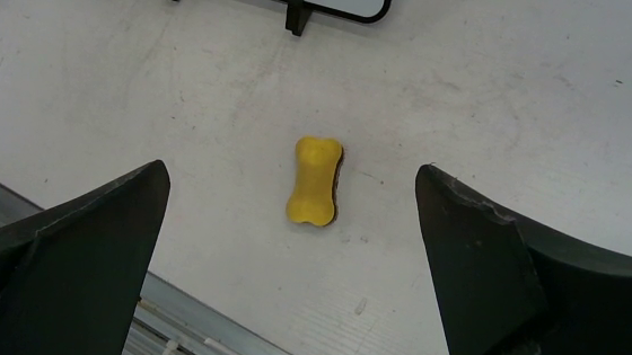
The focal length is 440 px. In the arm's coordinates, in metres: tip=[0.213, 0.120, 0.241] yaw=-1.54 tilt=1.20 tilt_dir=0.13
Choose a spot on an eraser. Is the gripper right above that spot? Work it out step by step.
Eraser: pixel (315, 180)
Where the gripper would land: (371, 225)
Gap right in the picture ≈ -0.043 m
Gap up in the picture ≈ 0.035 m
Picture right, in the arm's axes = (cos(yaw), sin(yaw)) = (cos(-1.54), sin(-1.54)) = (0.031, -1.000)
Picture up, in the arm's axes = (-sin(yaw), cos(yaw)) = (1.000, 0.031)
Move = gap right × picture right + gap up × picture up = -0.043 × (0.031, -1.000) + 0.035 × (1.000, 0.031) = (0.034, 0.044) m
Target = tip + move = (0.213, 0.120) + (0.034, 0.044) = (0.247, 0.164) m
Distance to move = √(0.034² + 0.044²) = 0.056 m
Lined up (within 0.02 m)? 0.056 ≥ 0.02, so no
